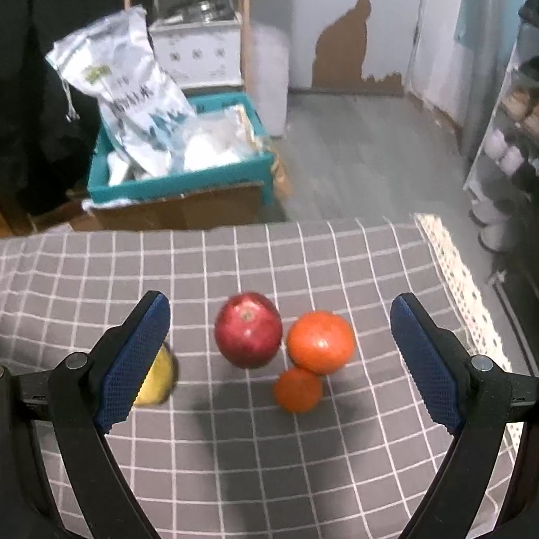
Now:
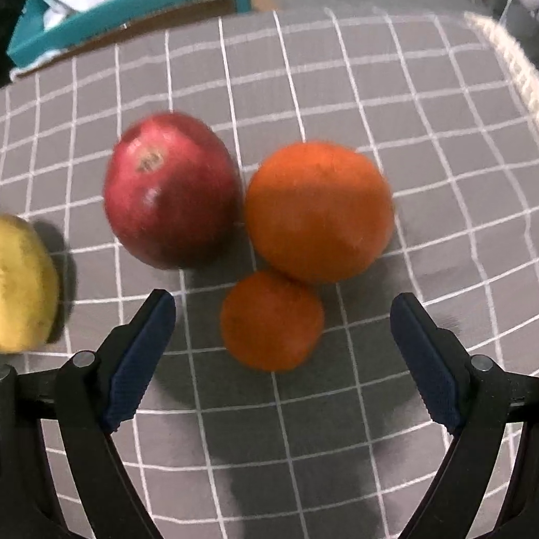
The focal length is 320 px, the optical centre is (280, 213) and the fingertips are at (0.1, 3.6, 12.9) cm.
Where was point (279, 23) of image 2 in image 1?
[301, 233]
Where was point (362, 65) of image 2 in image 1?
[346, 262]
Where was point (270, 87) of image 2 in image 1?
[295, 275]
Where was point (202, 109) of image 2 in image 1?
[257, 284]
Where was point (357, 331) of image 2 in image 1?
[338, 399]
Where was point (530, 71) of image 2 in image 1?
[453, 251]
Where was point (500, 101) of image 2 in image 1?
[428, 276]
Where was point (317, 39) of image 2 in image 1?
[323, 246]
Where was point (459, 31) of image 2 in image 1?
[408, 232]
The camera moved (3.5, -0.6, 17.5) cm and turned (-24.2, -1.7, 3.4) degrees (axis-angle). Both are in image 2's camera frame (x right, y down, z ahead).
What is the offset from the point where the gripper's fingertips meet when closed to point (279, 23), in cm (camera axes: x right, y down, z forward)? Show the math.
Same point in image 1: (301, 233)
Lens distortion: too large to triangulate
Depth by eye ≈ 20.1 cm
Right of the camera ≈ -0.1 cm
Down from the camera ≈ -13.7 cm
Offset = (right, down, depth) - fingertips = (-0.1, -13.7, 20.1) - (0.1, 3.6, 12.9) = (-0.2, -17.3, 7.2) cm
If I closed now, would that point be between the fingertips? no
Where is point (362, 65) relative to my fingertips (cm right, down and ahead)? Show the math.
Same point in image 1: (346, 262)
Lens distortion: too large to triangulate
Depth by eye ≈ 19.7 cm
Right of the camera ≈ 5.6 cm
Down from the camera ≈ -10.1 cm
Offset = (right, down, depth) - fingertips = (5.6, -10.1, 19.7) - (0.1, 3.6, 12.9) = (5.5, -13.7, 6.8) cm
If I closed now, would that point be between the fingertips? no
